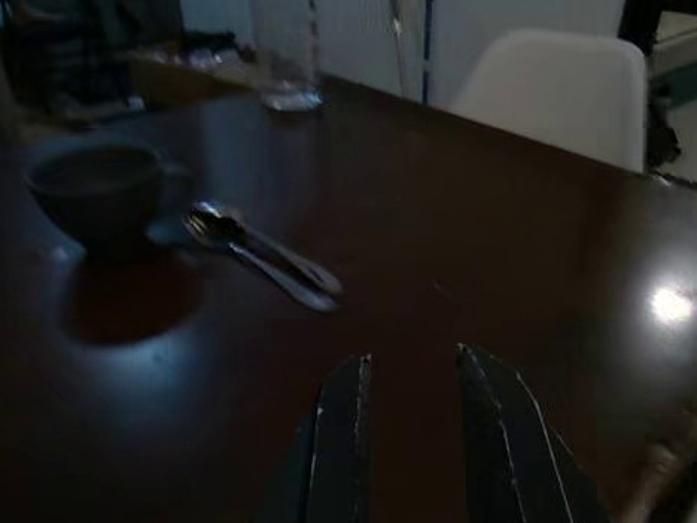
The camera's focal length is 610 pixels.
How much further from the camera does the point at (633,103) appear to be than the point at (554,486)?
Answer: 737 millimeters
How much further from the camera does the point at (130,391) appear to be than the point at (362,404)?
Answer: 253 millimeters
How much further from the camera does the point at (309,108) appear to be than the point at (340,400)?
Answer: 690 millimeters
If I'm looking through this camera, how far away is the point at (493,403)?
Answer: 86 millimeters
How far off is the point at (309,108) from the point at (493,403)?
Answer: 730 millimeters
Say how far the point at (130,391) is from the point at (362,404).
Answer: 287 millimeters
